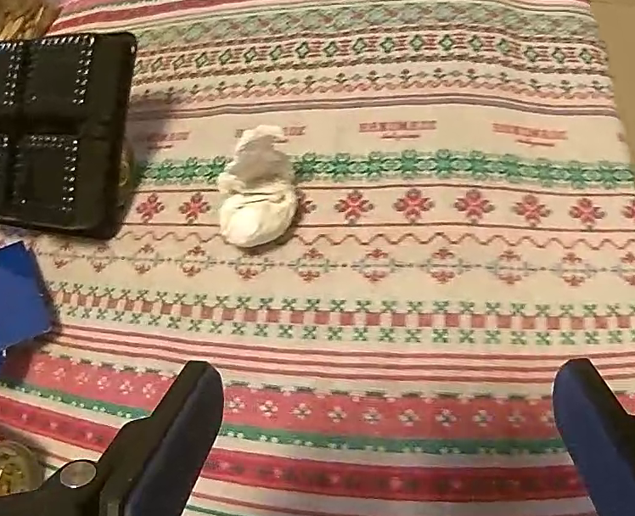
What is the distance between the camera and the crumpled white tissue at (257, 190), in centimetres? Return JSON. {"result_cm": 23.7}
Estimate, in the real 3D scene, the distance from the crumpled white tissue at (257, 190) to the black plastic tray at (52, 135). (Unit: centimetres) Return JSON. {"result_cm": 11.6}
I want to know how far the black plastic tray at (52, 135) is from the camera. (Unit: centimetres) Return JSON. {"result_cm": 24.1}
